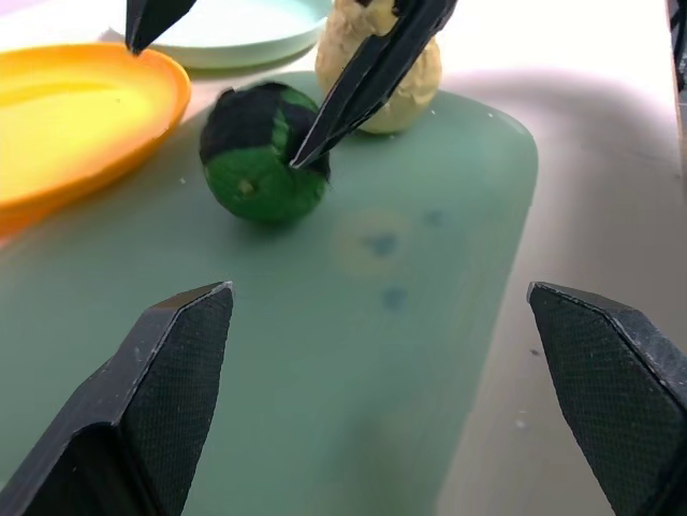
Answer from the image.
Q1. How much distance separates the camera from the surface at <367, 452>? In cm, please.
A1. The camera is 13.0 centimeters from the surface at <367, 452>.

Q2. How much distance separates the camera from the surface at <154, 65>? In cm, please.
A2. The camera is 29.5 centimeters from the surface at <154, 65>.

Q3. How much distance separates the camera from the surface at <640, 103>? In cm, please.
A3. The camera is 29.4 centimeters from the surface at <640, 103>.

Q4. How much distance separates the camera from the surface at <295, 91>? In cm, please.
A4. The camera is 17.7 centimeters from the surface at <295, 91>.

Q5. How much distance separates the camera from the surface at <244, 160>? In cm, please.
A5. The camera is 16.3 centimeters from the surface at <244, 160>.

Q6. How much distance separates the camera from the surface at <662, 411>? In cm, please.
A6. The camera is 6.1 centimeters from the surface at <662, 411>.

